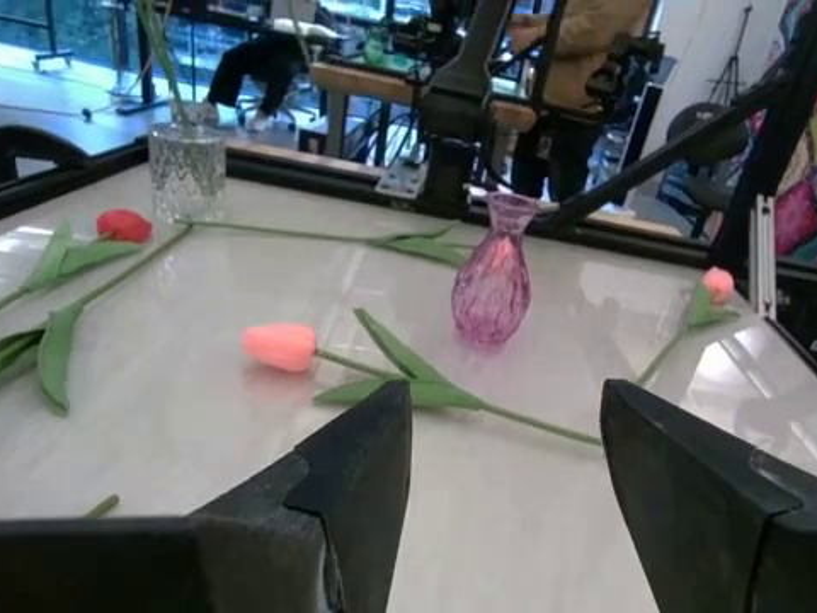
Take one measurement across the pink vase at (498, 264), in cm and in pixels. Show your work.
Real size ~ 11.1 cm
Endpoints: (481, 342), (514, 194)
Apparent size = sqrt((514 - 481)**2 + (342 - 194)**2) = 152 px
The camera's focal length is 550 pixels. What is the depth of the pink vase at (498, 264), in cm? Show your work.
Depth = focal length * real size / apparent size = 550 * 11.1 / 152 = 40.2 cm
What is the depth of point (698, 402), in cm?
40.9
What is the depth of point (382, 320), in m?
0.43
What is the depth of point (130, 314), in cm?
37.1
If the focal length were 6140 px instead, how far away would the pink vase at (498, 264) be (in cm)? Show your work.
Depth = focal length * real size / apparent size = 6140 * 11.1 / 152 = 448.4 cm
